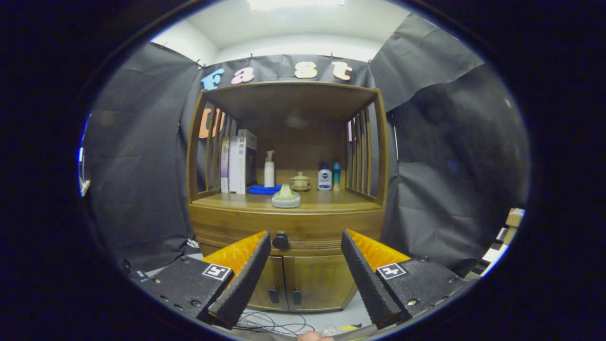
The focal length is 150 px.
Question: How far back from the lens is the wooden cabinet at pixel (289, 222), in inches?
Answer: 13.4

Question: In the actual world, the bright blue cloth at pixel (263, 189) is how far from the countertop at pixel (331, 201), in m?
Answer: 0.252

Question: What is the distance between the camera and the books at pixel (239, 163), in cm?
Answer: 51.8

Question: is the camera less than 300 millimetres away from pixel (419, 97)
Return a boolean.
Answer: false

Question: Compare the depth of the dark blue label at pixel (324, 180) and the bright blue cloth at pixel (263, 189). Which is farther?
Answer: dark blue label

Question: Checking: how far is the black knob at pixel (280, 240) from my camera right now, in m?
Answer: 0.302

